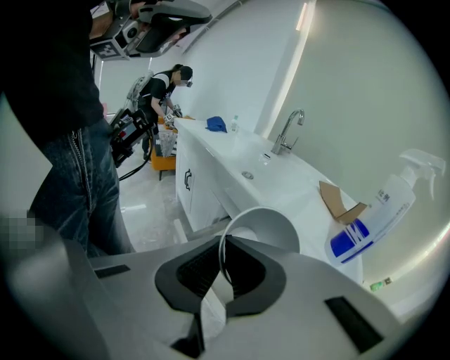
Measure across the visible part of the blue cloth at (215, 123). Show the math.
True span ~ 12.7 cm
Edges: (206, 122), (225, 124)
Span in the image = sqrt((225 - 206)**2 + (124 - 122)**2) = 19 px
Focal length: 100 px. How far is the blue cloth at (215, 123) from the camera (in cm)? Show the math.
Depth = focal length * true span / span in the image = 100 * 12.7 / 19 = 66.8 cm
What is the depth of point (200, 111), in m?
1.39
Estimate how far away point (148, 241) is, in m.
0.68
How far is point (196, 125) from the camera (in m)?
0.64
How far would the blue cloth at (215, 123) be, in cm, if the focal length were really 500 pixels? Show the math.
Depth = focal length * true span / span in the image = 500 * 12.7 / 19 = 334.2 cm
